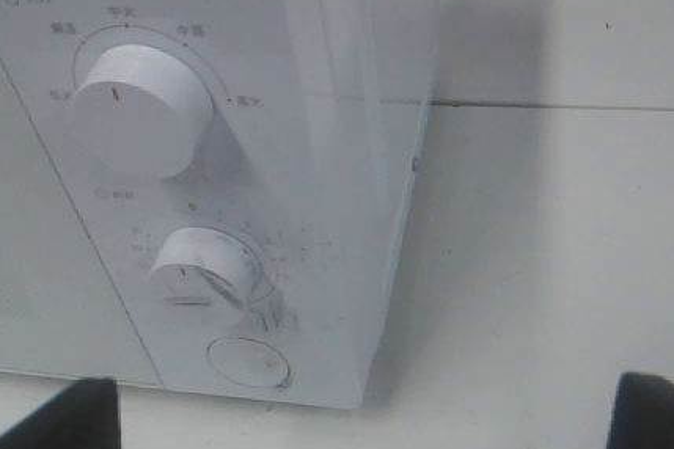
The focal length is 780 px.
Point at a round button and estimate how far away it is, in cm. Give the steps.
Pixel: (142, 109)
Edge pixels: (86, 75), (196, 148)
Size in the image = √((196 - 86)² + (148 - 75)²) = 132 px
Real size ≈ 3.6 cm
Distance from the camera = focal length × real size / size in the image = 780 × 3.6 / 132 = 21.3 cm
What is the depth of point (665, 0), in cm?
58.4
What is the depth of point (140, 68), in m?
0.218
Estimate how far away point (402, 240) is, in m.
0.437
